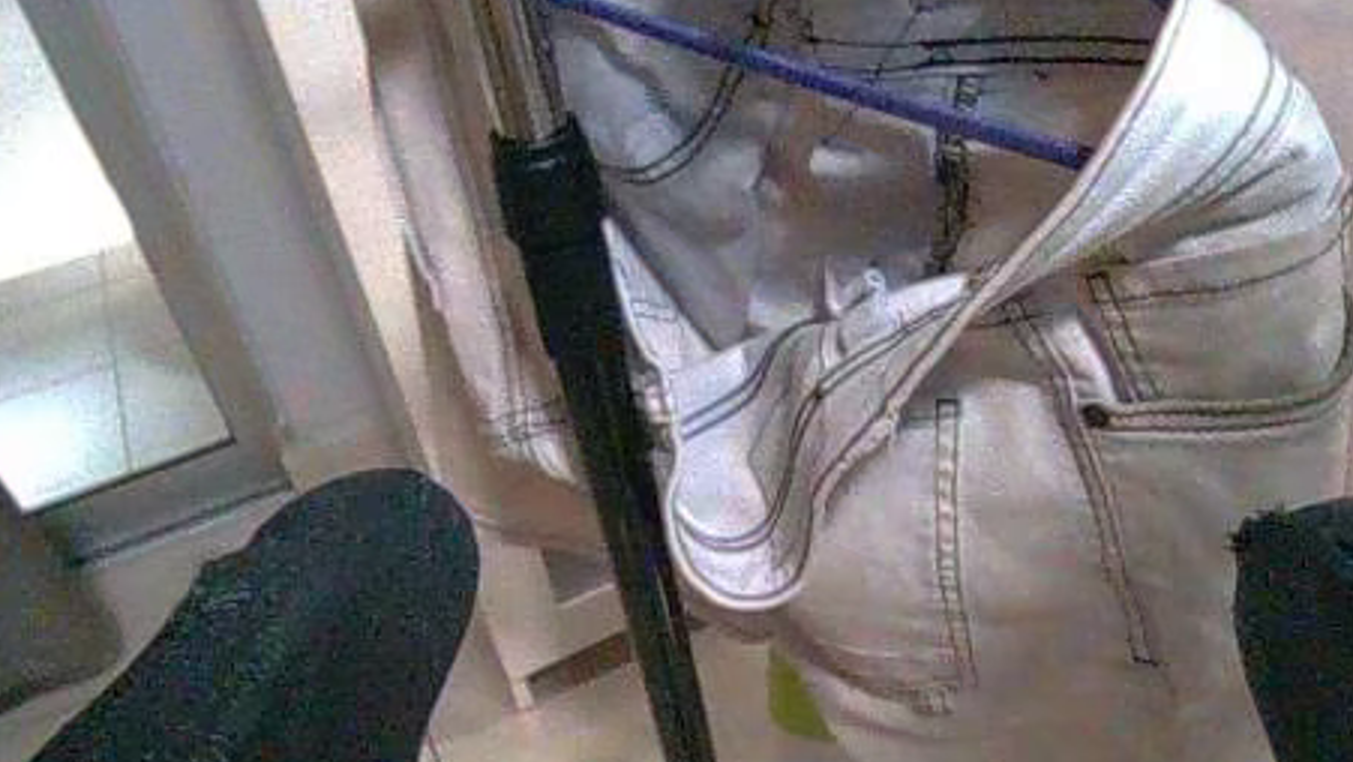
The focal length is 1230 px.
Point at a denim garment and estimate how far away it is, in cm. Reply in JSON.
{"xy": [976, 394], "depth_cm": 35.8}
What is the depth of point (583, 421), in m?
0.408
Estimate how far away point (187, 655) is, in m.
0.070
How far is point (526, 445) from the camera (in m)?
0.454
